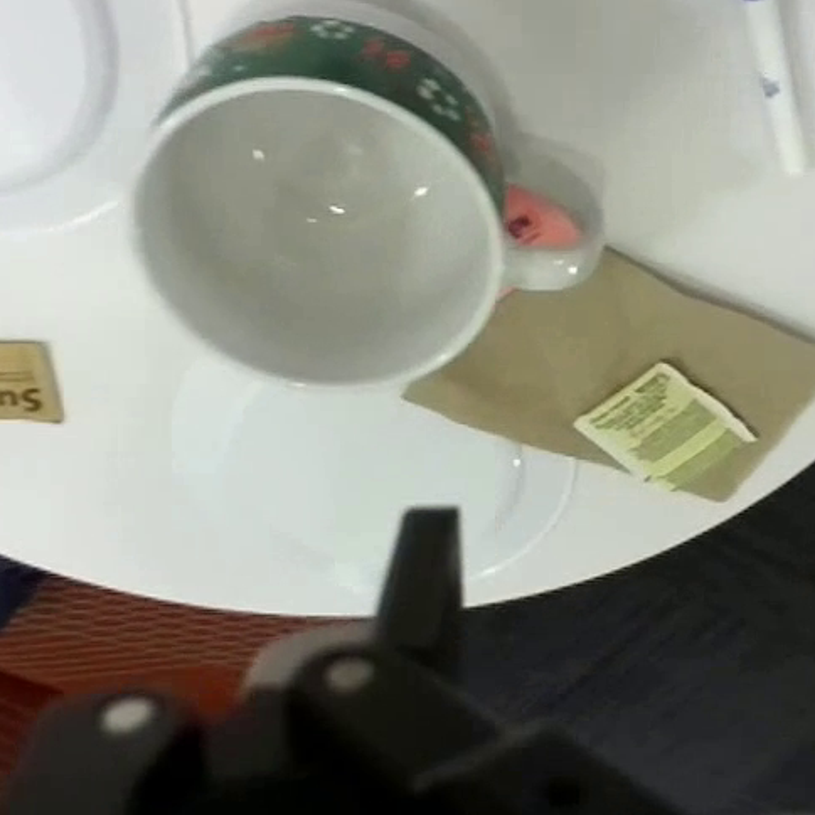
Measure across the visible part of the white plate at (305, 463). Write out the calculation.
Physical span ≈ 17.7 cm
Edge pixels: (173, 416), (526, 550)
Span in pixels = √((526 - 173)² + (550 - 416)²) = 378 px
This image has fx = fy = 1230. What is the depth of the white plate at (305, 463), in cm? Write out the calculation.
Depth = focal length · physical span / span in pixels = 1230 · 17.7 / 378 = 57.6 cm
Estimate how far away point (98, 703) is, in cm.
10.7
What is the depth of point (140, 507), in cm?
59.4
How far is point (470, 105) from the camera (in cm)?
40.0
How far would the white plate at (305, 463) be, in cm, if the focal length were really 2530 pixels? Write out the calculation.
Depth = focal length · physical span / span in pixels = 2530 · 17.7 / 378 = 118.5 cm
